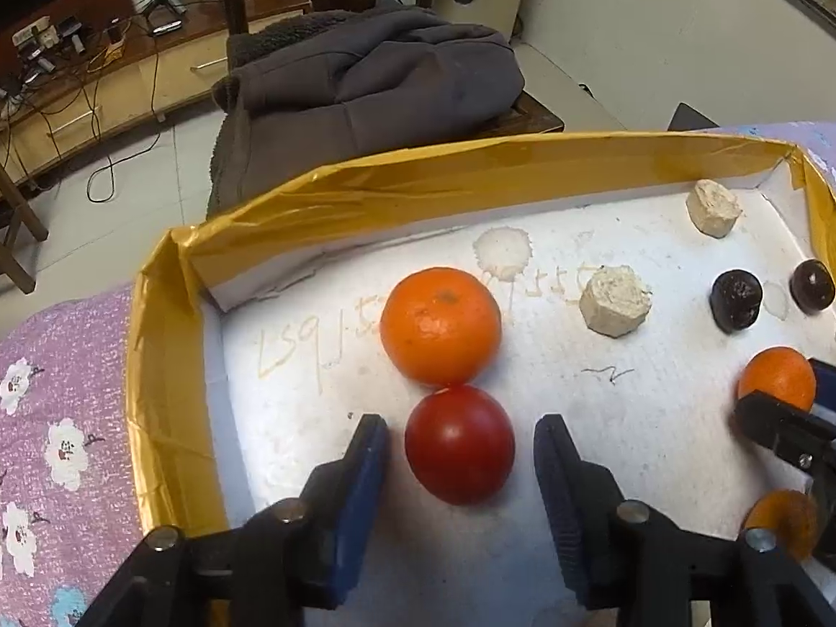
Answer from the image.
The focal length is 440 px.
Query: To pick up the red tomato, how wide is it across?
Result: It's about 2.8 cm across.
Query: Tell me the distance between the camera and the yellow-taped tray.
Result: The depth is 10.0 cm.
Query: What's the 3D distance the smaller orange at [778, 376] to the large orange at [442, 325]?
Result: ~12.6 cm
